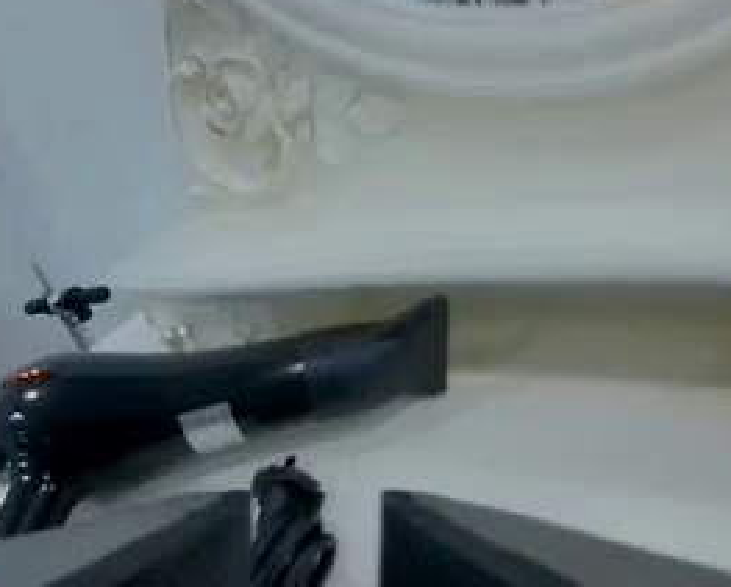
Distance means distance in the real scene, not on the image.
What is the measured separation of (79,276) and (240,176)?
1.794 feet

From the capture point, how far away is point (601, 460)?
0.184 metres

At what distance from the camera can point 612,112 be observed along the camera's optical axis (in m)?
0.208

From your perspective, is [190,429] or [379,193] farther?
[379,193]

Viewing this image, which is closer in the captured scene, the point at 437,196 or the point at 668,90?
the point at 668,90

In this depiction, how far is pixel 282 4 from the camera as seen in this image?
0.796 ft

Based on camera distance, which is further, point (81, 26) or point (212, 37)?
point (81, 26)

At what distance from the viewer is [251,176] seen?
34.8cm

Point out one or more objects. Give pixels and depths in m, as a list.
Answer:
- hair dryer (220, 379): 0.192 m

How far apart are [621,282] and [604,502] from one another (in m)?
0.097

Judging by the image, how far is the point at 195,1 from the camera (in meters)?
0.265

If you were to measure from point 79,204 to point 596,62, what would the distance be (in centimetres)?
68.7

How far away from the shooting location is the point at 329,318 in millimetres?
263

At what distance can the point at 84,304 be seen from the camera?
60.8 cm

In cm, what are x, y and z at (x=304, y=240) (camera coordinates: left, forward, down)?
(3.9, 26.4, -3.4)

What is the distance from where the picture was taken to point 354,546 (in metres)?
0.182

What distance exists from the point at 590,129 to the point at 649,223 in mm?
80

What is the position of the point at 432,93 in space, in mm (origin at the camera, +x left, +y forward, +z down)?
(-43, 246, -124)
